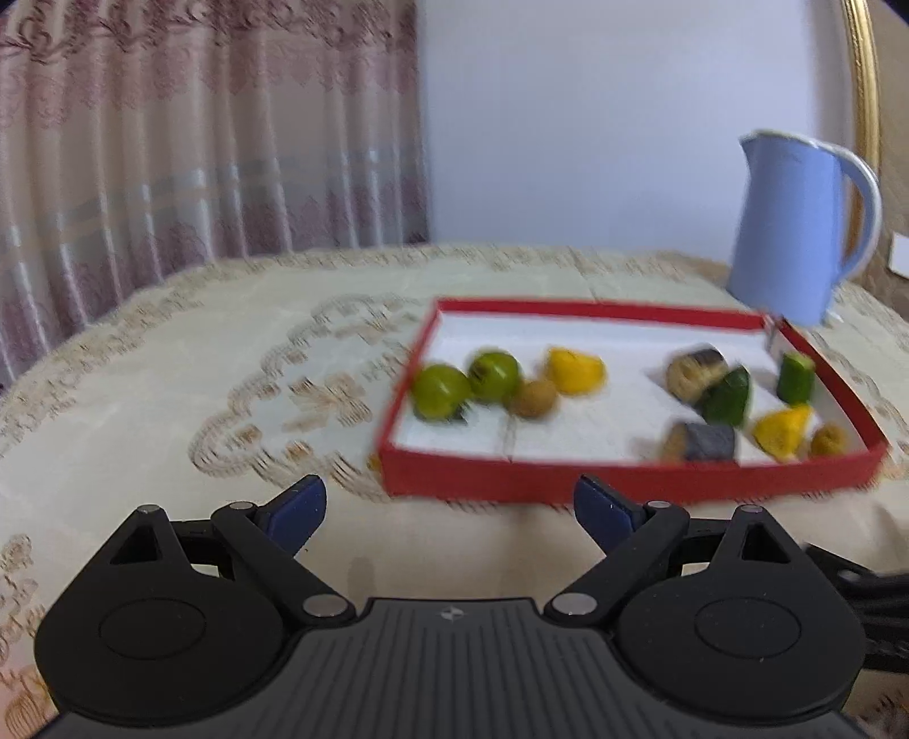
Approaching the blue kettle to sweep it apart from the small brown fruit located at [534, 398]: come at it from the right or left, in camera terms?
Answer:
left
With pixel x growing to the right, is the x of the blue kettle minus the x of the small brown fruit located at [534, 398] negative or positive?
Answer:
positive
